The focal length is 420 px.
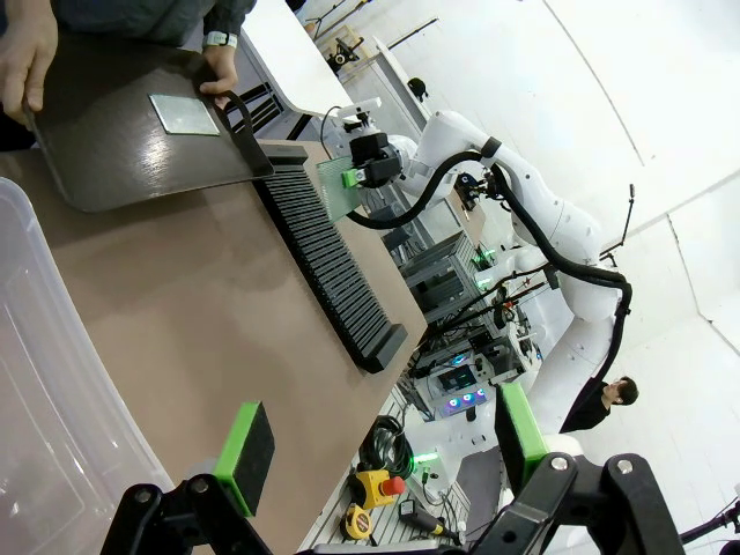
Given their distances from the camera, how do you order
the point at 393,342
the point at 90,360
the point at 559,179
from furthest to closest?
the point at 559,179, the point at 393,342, the point at 90,360

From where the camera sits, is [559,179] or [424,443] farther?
[559,179]

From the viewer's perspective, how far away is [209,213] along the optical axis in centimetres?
60.9

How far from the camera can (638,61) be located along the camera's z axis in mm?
2402

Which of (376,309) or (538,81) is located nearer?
(376,309)

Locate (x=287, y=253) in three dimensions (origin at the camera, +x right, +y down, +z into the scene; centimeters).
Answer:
(-14.9, -5.4, 74.6)

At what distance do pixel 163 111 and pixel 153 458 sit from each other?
475mm

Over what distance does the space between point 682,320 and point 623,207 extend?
3.748ft

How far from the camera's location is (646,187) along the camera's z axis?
8.804ft

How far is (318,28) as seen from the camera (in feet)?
9.83

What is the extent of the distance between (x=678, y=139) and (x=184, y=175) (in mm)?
3424

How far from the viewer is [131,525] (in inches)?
3.32

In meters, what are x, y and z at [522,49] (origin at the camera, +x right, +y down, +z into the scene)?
(1.148, -1.768, 2.675)

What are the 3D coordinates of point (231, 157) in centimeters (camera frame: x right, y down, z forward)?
(-22.1, -20.2, 62.8)

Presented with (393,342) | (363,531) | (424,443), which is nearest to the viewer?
(363,531)

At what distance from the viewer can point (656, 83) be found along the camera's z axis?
2.41m

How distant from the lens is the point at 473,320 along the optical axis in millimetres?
2579

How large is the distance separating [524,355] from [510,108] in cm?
180.9

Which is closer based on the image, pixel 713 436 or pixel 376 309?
pixel 376 309

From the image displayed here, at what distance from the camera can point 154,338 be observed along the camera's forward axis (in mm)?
436

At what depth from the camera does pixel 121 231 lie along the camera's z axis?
0.45m

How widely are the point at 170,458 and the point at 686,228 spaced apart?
11.825 feet

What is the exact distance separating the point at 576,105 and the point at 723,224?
158.7 centimetres
